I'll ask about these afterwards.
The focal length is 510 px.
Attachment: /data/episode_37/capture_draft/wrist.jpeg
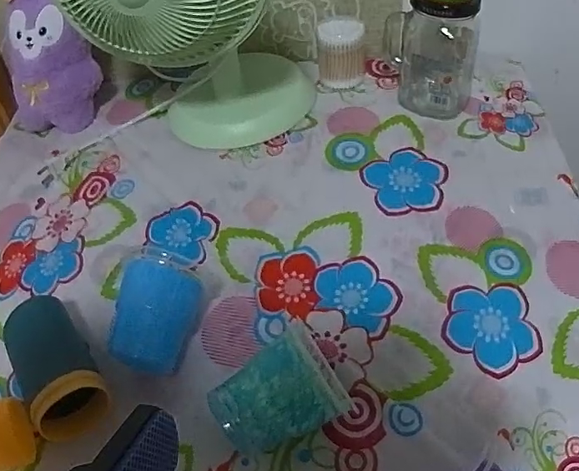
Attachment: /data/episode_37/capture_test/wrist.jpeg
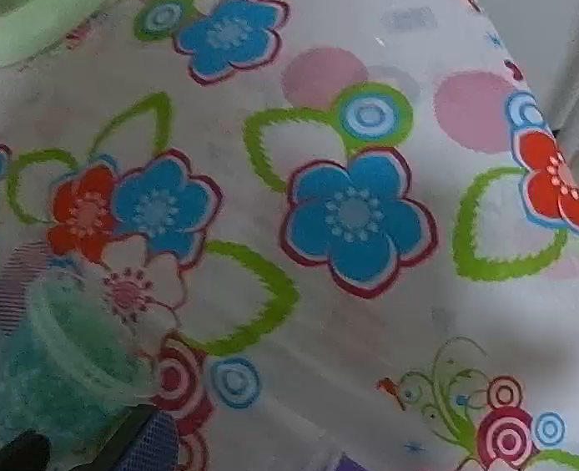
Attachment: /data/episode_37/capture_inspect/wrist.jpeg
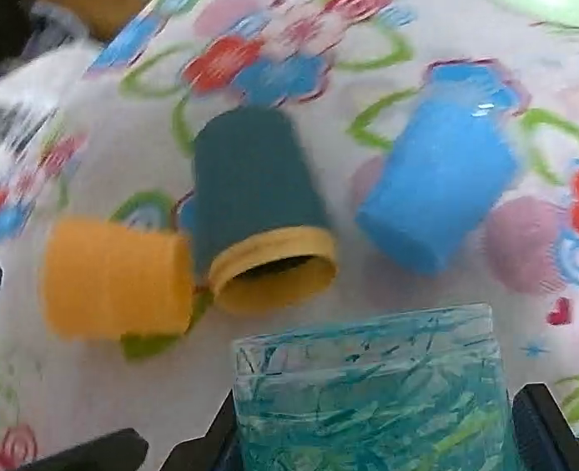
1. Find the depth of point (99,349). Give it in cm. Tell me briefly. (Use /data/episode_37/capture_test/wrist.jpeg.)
Point (99,349) lies at roughly 21.6 cm from the camera.
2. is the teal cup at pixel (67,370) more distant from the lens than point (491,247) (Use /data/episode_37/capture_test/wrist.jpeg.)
no
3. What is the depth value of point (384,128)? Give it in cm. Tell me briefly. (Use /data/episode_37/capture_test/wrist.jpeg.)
The camera is separated from point (384,128) by 29.0 cm.
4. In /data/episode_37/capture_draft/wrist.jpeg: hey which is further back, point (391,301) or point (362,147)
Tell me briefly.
When point (391,301) and point (362,147) are compared by camera distance, the farther is point (362,147).
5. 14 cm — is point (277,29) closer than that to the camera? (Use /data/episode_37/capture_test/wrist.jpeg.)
no
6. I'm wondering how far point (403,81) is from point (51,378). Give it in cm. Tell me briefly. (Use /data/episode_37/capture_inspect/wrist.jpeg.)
Straight-line distance, point (51,378) to point (403,81): 30.7 cm.
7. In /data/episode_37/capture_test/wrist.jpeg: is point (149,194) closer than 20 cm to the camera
no
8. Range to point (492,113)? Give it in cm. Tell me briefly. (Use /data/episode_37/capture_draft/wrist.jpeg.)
Point (492,113) is at a depth of 54.5 cm.
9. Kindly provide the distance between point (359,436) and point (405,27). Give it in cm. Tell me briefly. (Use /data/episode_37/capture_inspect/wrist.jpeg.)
Taking depth into account, point (359,436) and point (405,27) are 36.8 cm apart.
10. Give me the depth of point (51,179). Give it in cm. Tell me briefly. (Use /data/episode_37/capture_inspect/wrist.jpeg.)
Point (51,179) sits 36.4 cm from the camera.
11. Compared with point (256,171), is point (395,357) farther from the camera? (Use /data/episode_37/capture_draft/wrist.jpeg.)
no
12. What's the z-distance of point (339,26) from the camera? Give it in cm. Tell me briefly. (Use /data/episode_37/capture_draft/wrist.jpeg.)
Point (339,26) is at a depth of 56.2 cm.
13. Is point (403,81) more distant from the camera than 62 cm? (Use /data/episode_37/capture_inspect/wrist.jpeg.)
no
